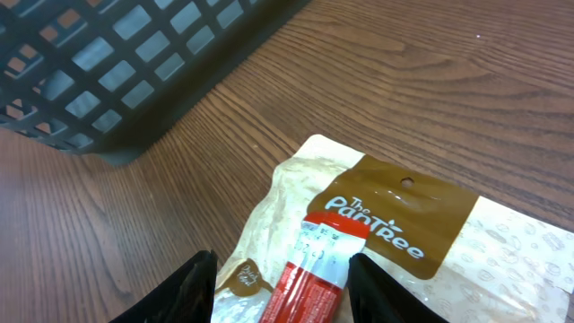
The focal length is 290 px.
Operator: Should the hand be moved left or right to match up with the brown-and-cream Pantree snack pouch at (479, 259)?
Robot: right
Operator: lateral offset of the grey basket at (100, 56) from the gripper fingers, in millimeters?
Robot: left 135
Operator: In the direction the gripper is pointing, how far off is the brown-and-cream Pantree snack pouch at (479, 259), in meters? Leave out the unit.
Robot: 0.029
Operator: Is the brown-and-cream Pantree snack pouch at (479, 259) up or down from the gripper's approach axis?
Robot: down
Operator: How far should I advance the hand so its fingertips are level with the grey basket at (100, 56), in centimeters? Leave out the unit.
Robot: 15.1
